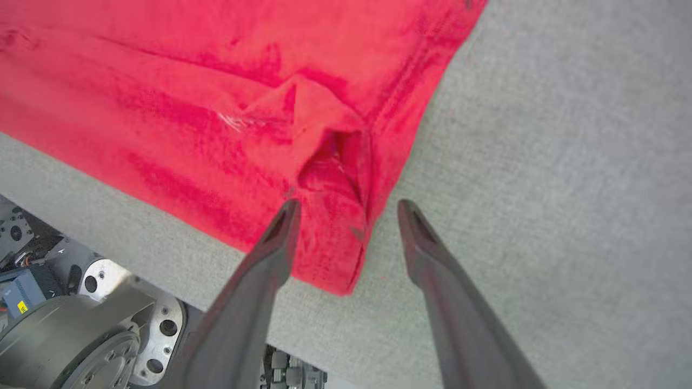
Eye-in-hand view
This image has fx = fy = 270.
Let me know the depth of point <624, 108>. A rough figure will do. 12 cm
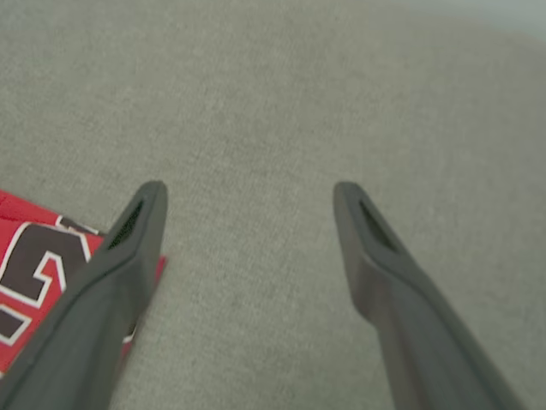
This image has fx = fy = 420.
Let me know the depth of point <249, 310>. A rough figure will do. 24 cm
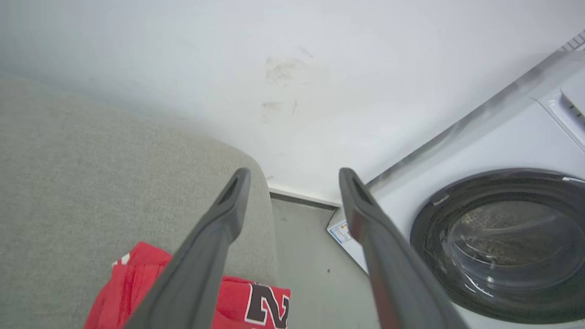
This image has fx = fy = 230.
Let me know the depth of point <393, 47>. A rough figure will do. 44 cm
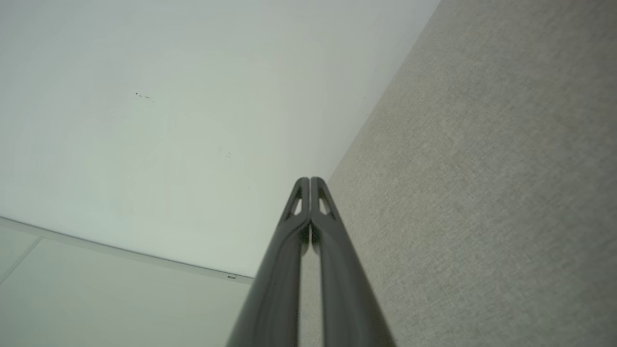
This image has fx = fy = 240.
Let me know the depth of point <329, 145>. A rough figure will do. 69 cm
